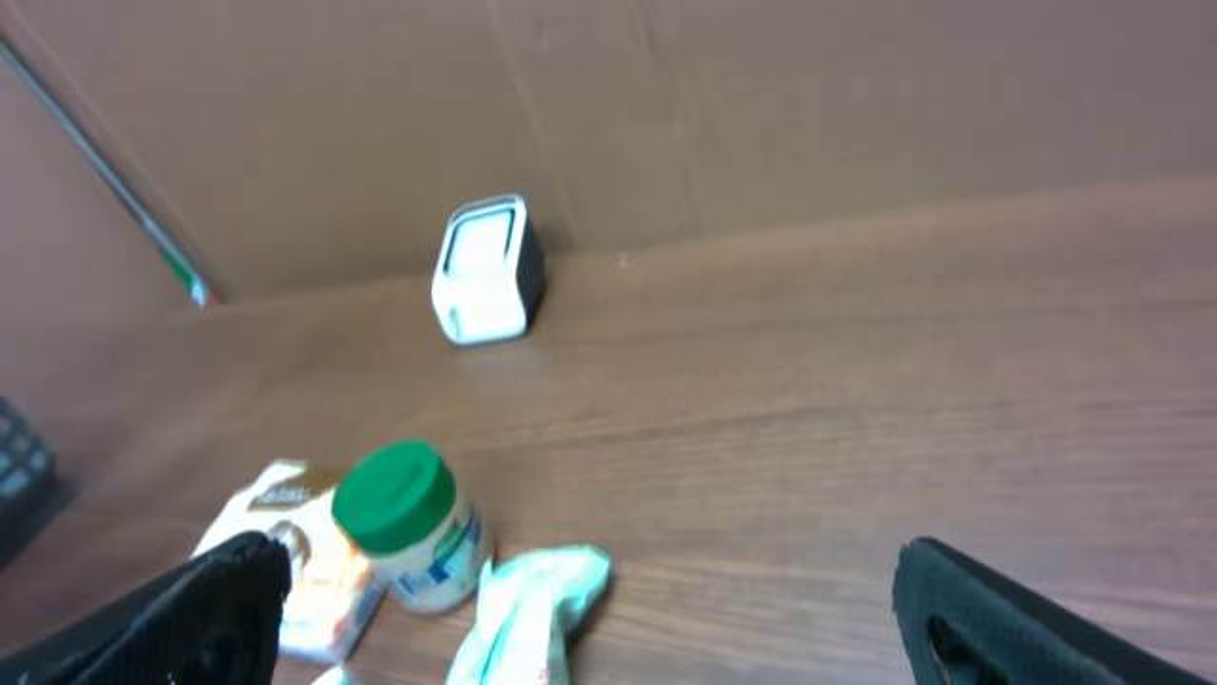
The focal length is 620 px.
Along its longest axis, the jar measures 99 mm.
